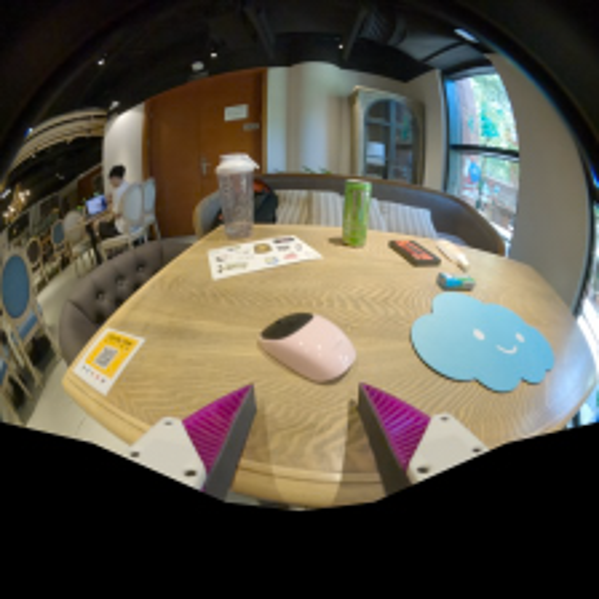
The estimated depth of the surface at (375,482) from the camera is 5.0in.
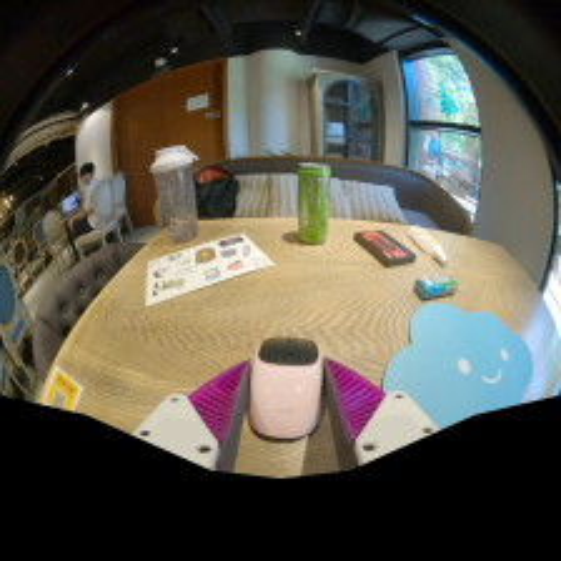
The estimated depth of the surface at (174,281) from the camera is 13.0in.
